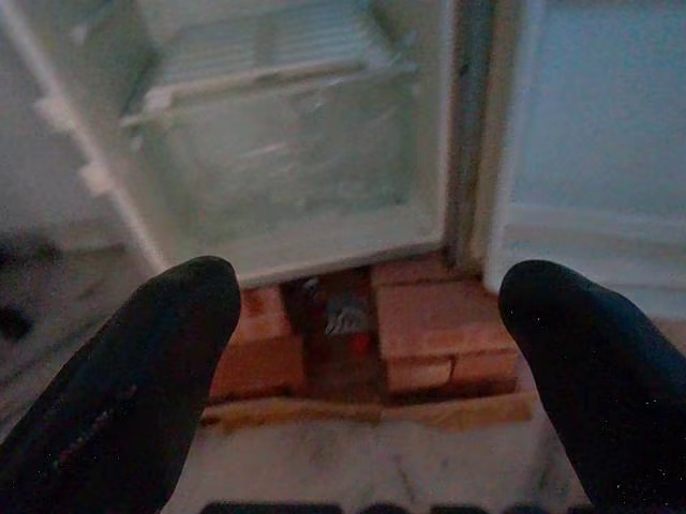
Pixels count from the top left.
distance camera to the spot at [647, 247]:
42 centimetres
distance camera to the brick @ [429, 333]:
59 centimetres
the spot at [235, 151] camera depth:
60 centimetres
